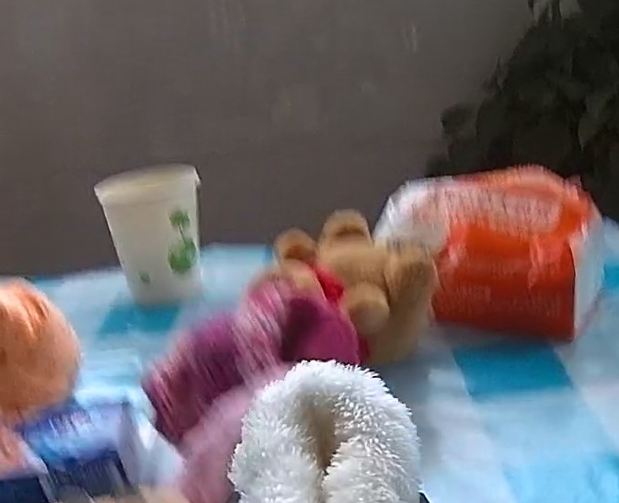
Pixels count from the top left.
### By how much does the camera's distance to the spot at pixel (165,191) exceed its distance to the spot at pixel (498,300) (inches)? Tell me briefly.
3.0 inches more distance.

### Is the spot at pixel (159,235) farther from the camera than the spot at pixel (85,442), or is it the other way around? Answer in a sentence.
The spot at pixel (159,235) is farther.

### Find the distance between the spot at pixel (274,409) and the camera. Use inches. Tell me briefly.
Roughly 4.8 inches.

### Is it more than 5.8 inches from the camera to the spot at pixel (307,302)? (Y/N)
Y

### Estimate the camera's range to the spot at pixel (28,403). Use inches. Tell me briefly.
11.5 inches.

